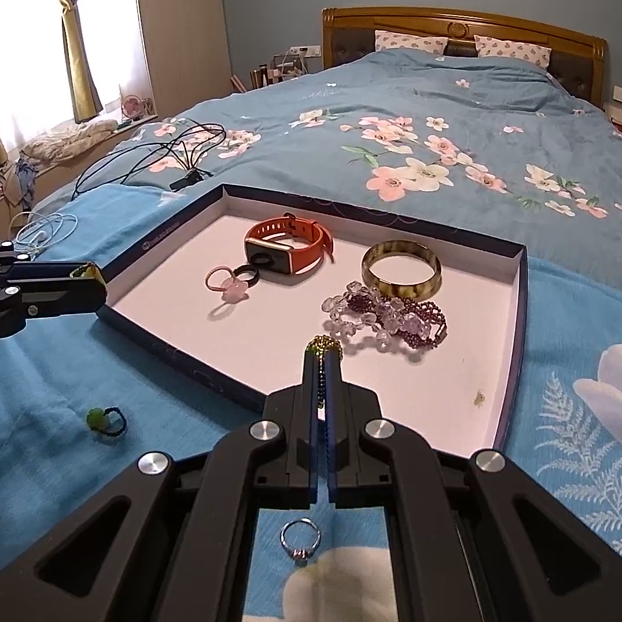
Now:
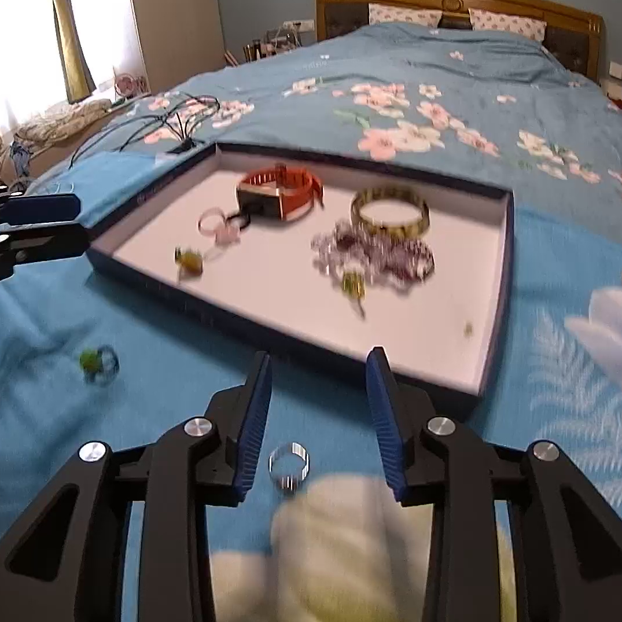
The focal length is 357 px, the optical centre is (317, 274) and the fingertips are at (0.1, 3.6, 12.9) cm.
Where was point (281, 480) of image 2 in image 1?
[292, 550]
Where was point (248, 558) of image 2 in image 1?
[261, 620]
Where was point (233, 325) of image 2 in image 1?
[243, 394]
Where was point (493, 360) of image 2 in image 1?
[504, 430]
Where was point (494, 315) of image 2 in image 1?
[506, 382]
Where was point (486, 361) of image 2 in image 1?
[497, 431]
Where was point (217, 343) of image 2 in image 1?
[227, 411]
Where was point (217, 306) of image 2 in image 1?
[227, 374]
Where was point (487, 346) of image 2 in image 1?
[498, 415]
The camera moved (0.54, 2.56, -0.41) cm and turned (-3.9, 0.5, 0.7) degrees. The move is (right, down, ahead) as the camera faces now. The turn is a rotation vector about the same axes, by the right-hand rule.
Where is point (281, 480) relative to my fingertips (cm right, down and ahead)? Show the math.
In image 1: (292, 550)
Lens distortion: too large to triangulate
Depth by eye ≈ 14.0 cm
Right of the camera ≈ -1.6 cm
Down from the camera ≈ 9.2 cm
From the fingertips = (right, down, depth) - fingertips = (-1.6, 9.2, 14.0) - (0.1, 3.6, 12.9) = (-1.7, 5.6, 1.1) cm
Between the fingers? no
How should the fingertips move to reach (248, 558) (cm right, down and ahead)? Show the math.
In image 1: (261, 620)
Lens distortion: too large to triangulate
Depth by eye ≈ 11.1 cm
Right of the camera ≈ -2.9 cm
Down from the camera ≈ 11.8 cm
From the fingertips = (right, down, depth) - fingertips = (-2.9, 11.8, 11.1) - (0.1, 3.6, 12.9) = (-3.0, 8.2, -1.8) cm
Between the fingers? no
